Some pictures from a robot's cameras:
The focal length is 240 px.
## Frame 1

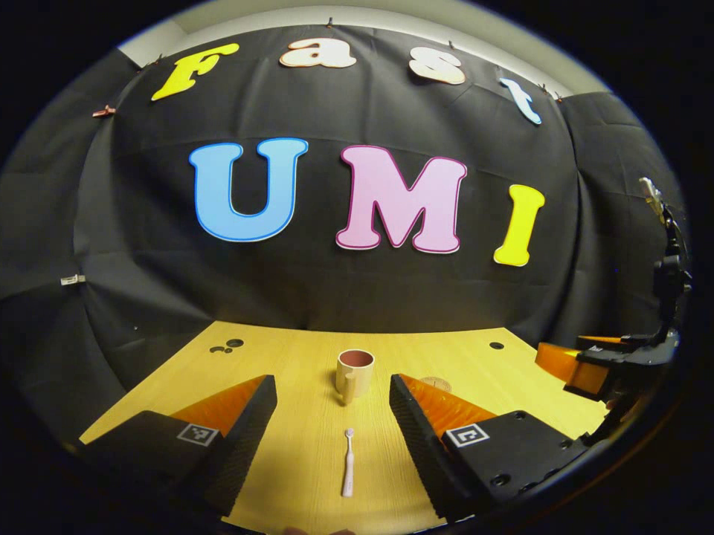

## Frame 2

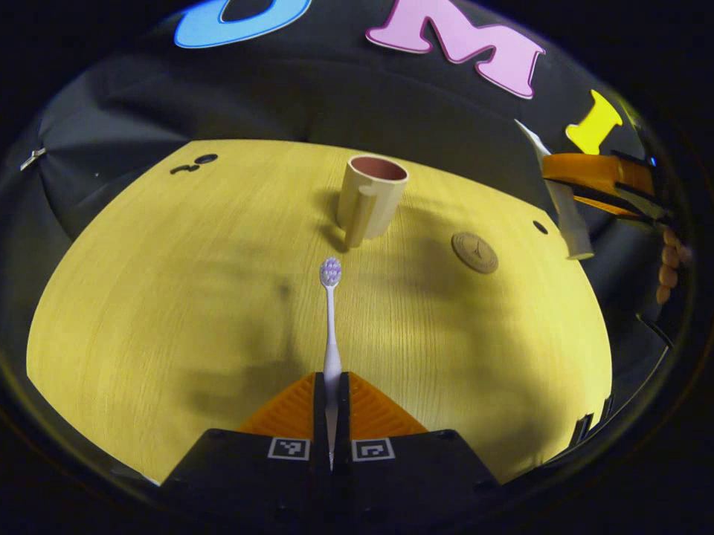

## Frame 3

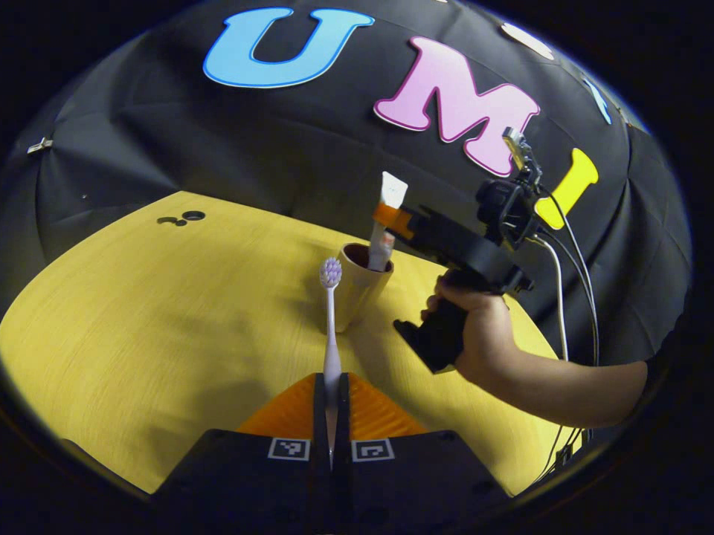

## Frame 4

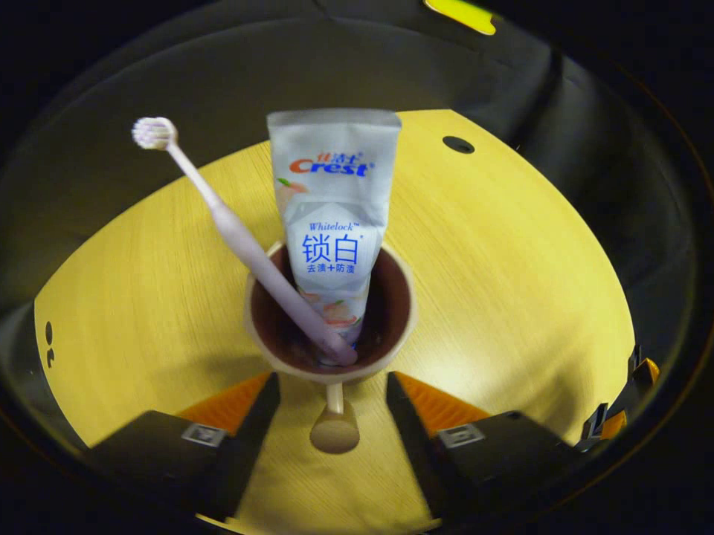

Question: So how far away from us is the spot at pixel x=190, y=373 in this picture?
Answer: roughly 0.159 metres

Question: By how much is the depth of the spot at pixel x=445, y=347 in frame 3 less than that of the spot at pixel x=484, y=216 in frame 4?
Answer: 0.072 metres

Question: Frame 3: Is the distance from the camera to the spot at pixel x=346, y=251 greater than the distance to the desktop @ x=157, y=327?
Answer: yes

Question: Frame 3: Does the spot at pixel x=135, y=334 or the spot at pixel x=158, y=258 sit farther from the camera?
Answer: the spot at pixel x=158, y=258

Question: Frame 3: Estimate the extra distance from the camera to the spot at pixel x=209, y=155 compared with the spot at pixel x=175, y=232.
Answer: roughly 0.070 metres

